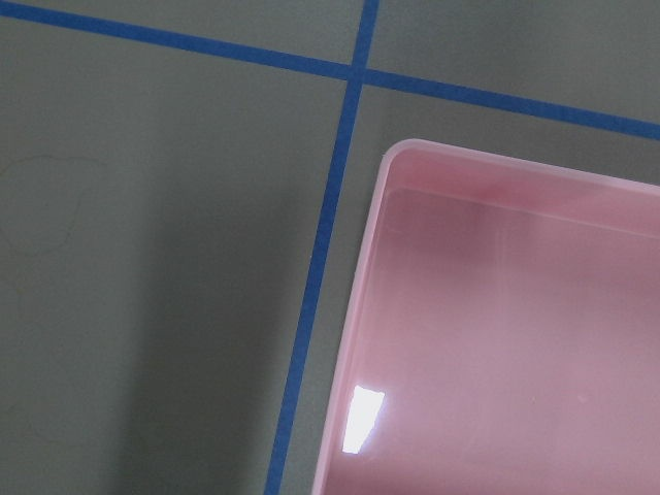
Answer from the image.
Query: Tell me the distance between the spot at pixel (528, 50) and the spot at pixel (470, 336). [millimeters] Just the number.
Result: 188
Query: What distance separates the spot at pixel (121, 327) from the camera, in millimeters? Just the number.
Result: 323
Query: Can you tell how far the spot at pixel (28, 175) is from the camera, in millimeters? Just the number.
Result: 323
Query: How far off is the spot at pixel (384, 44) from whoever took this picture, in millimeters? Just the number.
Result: 310
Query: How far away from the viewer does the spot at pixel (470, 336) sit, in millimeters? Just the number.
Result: 309
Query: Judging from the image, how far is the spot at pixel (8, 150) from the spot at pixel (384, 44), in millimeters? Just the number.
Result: 262
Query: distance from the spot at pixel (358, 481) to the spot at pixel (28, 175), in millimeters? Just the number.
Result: 302
